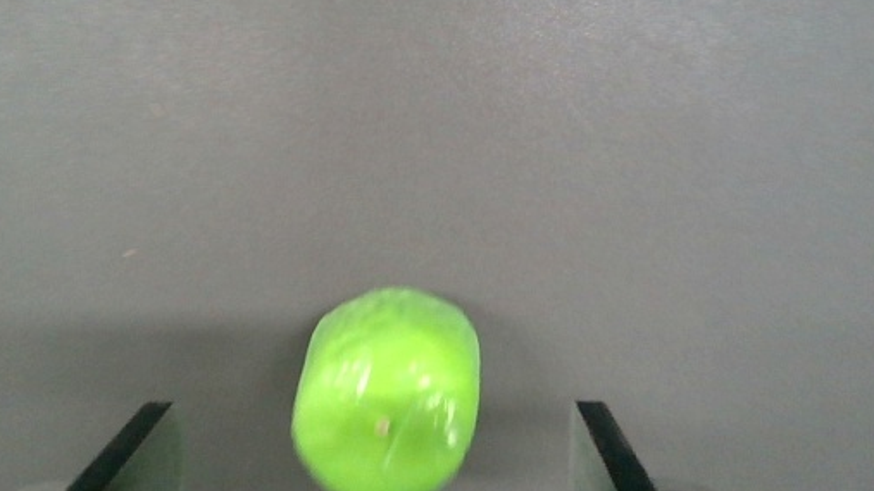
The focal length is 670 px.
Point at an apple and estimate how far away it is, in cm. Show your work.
Location: (387, 397)
Opposite edges: (298, 384), (478, 414)
Span in pixels = √((478 - 298)² + (414 - 384)²) = 182 px
True span ≈ 6.0 cm
Depth = focal length · true span / span in pixels = 670 · 6.0 / 182 = 22.1 cm
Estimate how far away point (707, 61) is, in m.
0.278
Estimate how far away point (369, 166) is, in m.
0.283
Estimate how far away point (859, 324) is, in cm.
27.7
